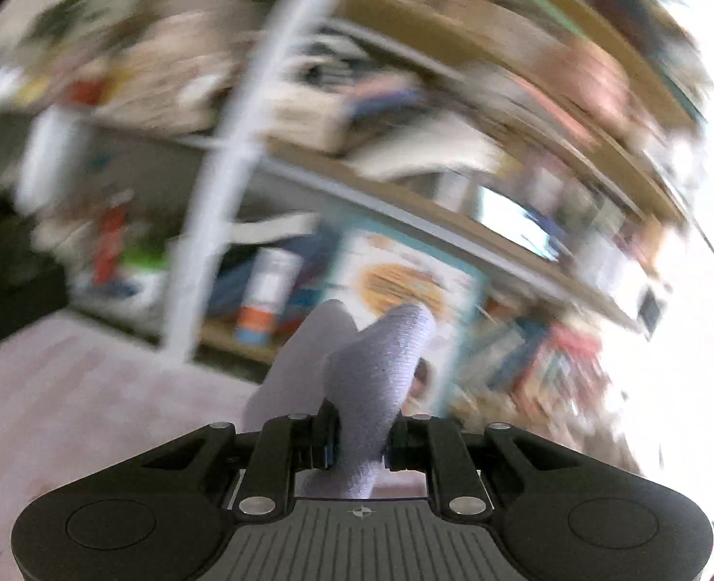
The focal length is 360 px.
Operator: the depth at pixel x=442, y=35 in metres?
Robot: It's 0.469m away.
Operator: the depth at pixel x=131, y=209 in metres?
Robot: It's 0.595m away.
Operator: the depth at pixel x=523, y=55 in metres?
Robot: It's 0.530m away.
Operator: the depth at pixel x=79, y=246 in metres?
Robot: It's 0.489m away.
Operator: the depth at pixel x=154, y=215 in metres?
Robot: It's 0.606m away.
